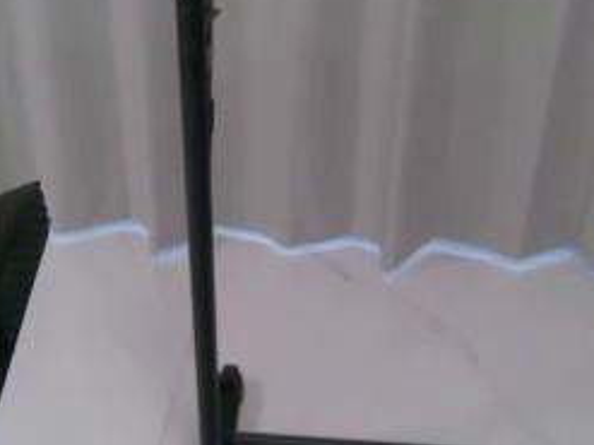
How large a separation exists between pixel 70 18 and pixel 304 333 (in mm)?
632

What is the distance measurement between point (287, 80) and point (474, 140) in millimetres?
337

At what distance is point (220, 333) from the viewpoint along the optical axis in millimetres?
1226

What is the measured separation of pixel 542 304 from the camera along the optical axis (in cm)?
133.6

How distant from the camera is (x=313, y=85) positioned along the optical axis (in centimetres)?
130.0

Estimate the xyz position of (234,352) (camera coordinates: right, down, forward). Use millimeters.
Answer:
(-95, 198, 1185)

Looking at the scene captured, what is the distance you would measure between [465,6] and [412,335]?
0.522 m

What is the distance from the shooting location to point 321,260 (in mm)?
1412

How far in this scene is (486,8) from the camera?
4.021 feet

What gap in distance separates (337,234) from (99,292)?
441 mm

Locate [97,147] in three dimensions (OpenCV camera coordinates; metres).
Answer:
(-0.355, -0.132, 1.386)

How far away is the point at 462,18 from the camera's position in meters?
1.234

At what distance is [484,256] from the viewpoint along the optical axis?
1442mm

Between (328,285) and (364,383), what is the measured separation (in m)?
0.253

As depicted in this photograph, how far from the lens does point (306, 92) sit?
51.32 inches

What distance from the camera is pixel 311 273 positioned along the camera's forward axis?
138.0cm

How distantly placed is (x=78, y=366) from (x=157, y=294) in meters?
0.207

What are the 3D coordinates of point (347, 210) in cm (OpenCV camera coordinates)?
(9.1, -2.1, 142.9)
